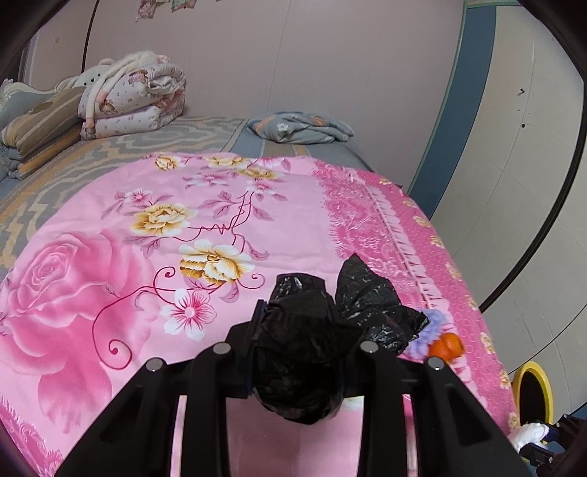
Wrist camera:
Order pixel (165, 319) and pixel (139, 152) by distance to the camera: which is closest?
pixel (165, 319)
Order pixel (431, 110) and pixel (313, 341) by distance to the camera: which is closest?
pixel (313, 341)
Order pixel (414, 149) and pixel (425, 309) by distance to the camera: which is closest?
pixel (425, 309)
depth of pixel (417, 300)
Answer in m.
0.294
Let me check the distance from pixel (165, 319) to pixel (139, 152). Answer in m.
0.826
Report the point-to-point distance between pixel (313, 341) and pixel (414, 149). Answer in m.
1.789
